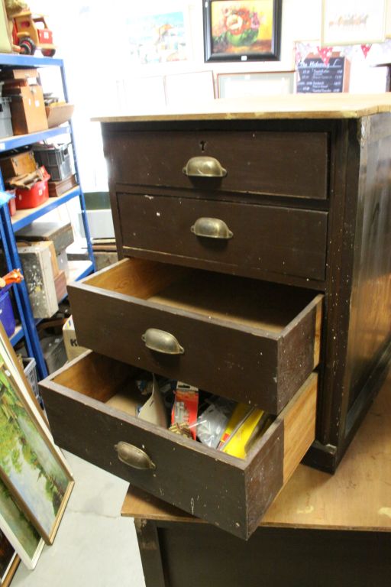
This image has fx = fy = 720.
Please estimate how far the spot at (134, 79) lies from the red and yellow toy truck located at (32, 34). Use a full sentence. The 3D distance between the spot at (134, 79) and the red and yellow toy truck located at (32, 34) comes to 0.6 metres.
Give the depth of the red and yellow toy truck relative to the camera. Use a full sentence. The scene depth at the red and yellow toy truck is 2.9 metres.
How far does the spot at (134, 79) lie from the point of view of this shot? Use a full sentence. Looking through the camera, the spot at (134, 79) is about 3.4 metres away.
